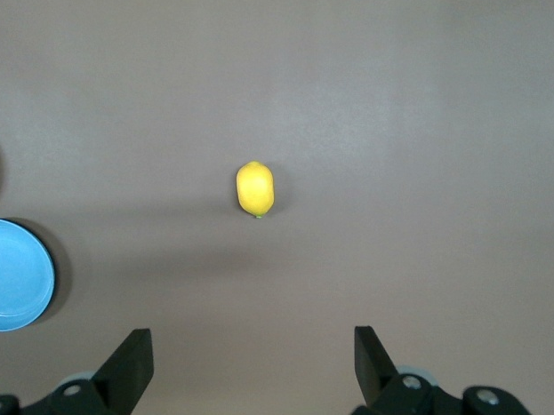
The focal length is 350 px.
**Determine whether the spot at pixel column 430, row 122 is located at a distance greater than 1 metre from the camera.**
No.

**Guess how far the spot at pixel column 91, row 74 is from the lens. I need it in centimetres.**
Roughly 55.7 centimetres.

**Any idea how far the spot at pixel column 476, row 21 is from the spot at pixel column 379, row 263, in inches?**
Roughly 16.7 inches.

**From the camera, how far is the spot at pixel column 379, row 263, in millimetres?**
Roughly 602 millimetres.

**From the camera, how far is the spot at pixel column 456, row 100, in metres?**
Roughly 0.563 metres.

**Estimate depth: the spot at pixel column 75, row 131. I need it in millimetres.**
Roughly 570 millimetres.

